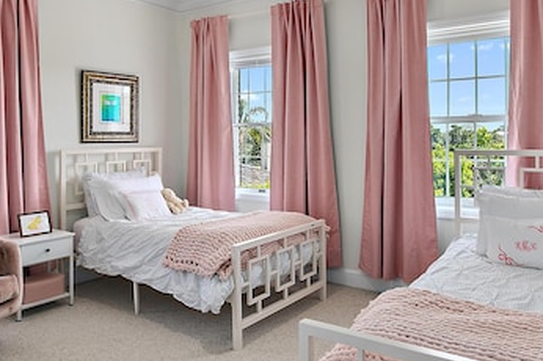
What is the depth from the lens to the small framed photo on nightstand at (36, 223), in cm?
358.4
